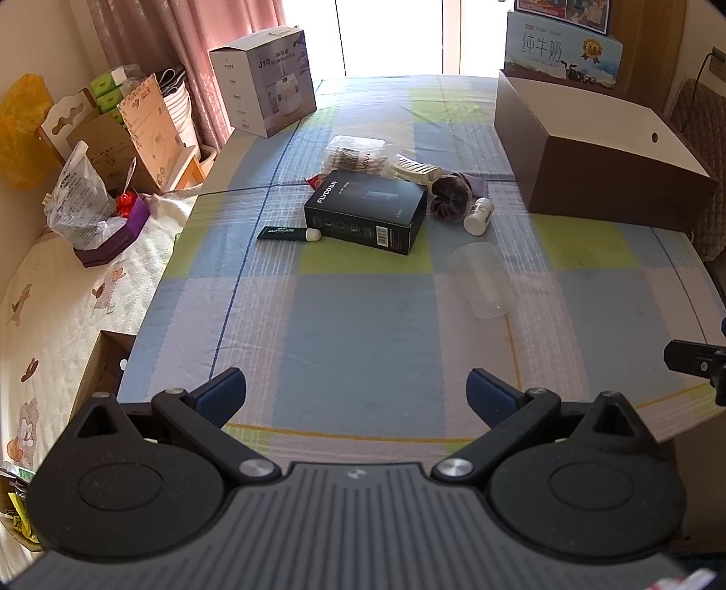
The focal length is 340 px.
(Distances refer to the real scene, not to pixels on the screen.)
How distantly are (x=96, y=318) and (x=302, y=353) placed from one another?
78.0 centimetres

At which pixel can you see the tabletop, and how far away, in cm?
[354,345], 31.6 cm

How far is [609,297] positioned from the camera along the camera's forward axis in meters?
0.312

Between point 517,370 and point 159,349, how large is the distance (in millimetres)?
374

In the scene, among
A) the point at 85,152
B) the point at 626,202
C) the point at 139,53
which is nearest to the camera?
the point at 626,202

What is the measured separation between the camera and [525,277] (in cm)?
34.3

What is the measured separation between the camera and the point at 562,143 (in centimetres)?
30.9

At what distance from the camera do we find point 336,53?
58.93 inches

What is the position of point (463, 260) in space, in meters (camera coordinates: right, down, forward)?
(0.120, -0.032, 0.367)

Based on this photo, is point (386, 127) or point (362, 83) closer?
point (386, 127)

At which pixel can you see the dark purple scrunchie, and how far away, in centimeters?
(449, 198), 38.7 centimeters

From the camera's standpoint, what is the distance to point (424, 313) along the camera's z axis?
33.0 cm

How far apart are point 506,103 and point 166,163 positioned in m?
1.257

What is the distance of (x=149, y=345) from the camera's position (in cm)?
33.4

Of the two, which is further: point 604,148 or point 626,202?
point 626,202

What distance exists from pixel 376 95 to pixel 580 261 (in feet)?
1.771

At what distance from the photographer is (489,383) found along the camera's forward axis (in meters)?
0.117

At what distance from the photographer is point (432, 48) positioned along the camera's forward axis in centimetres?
146.9

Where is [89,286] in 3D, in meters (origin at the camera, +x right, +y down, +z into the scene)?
(-0.825, -0.007, 0.806)
